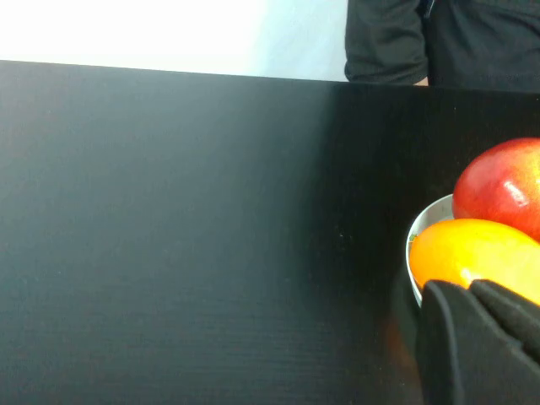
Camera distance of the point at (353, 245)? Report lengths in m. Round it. 0.34 m
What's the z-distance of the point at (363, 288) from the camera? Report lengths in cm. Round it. 31 cm
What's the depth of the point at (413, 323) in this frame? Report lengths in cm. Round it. 29 cm
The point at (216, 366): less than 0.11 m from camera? no
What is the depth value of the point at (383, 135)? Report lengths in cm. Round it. 43 cm
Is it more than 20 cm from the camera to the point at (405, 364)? yes
